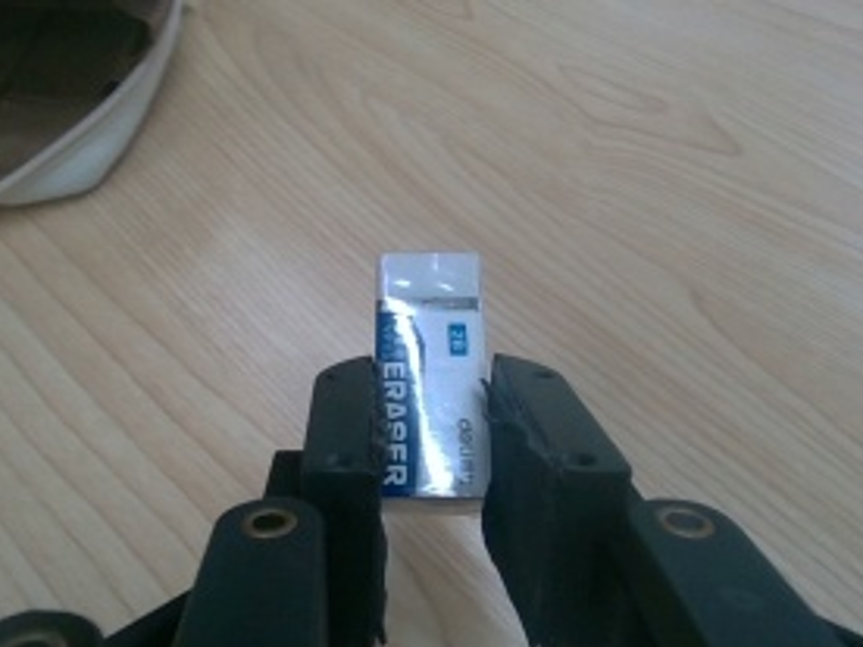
[request] Would a 3 cm slot accommodate the eraser at x=433, y=376 widthwise? Reply YES or NO.
[reply] YES
